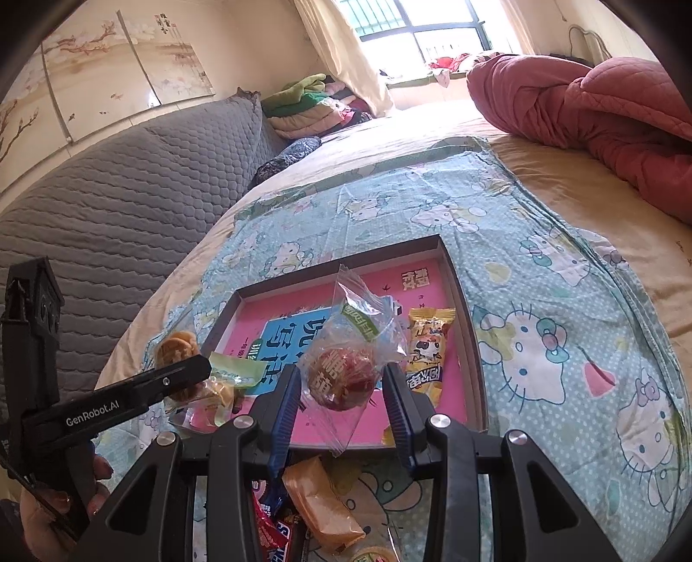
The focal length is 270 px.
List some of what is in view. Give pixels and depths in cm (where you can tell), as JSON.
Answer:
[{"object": "grey quilted headboard", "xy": [108, 195]}, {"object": "pale green packet", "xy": [242, 372], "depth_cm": 27.4}, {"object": "tray", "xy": [347, 288]}, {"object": "yellow snack packet", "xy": [426, 350], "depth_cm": 18.3}, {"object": "orange packet", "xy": [324, 506], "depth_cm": 13.9}, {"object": "red round sweet", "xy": [341, 376], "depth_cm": 11.5}]

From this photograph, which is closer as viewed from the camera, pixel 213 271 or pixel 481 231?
pixel 481 231

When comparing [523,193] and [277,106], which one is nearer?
[523,193]

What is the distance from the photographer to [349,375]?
11.5 cm

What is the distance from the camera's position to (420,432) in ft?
0.239

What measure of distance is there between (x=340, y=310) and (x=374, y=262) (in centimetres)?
19.9

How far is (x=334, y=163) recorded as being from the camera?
808 mm

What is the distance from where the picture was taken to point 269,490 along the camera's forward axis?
0.154m

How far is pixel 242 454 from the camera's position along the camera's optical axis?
0.067m

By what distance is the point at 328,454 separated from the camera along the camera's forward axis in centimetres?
16.3

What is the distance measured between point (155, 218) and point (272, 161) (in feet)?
2.174

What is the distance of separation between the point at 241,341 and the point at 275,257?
0.198 m

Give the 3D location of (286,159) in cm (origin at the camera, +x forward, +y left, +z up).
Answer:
(112.9, 27.2, 69.0)

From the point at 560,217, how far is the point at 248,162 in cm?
130.9

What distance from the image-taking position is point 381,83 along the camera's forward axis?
1733 millimetres

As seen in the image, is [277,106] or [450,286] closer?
[450,286]

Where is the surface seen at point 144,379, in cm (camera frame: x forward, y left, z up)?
(11.4, 11.1, -4.3)

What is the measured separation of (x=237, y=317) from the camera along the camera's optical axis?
37.1 centimetres
